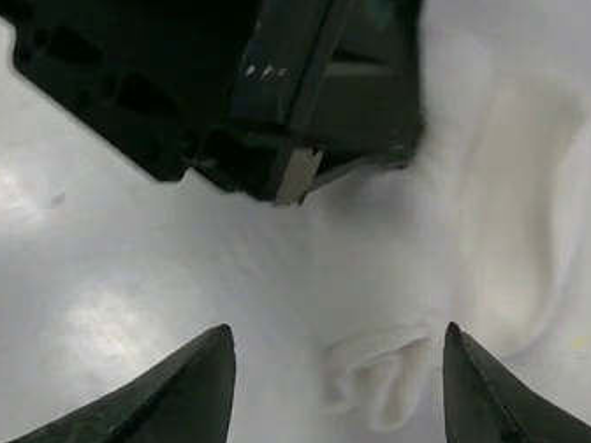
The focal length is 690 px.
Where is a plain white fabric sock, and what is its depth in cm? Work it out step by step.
Position in the image: (465, 234)
Opposite edges: (329, 401), (553, 79)
Size in the image = sqrt((553 - 329)**2 + (401 - 79)**2) = 392 px
Physical size ~ 12.2 cm
Distance = focal length * physical size / size in the image = 690 * 12.2 / 392 = 21.5 cm
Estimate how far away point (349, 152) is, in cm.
14.9
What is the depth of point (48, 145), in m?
0.213
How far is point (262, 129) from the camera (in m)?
0.092
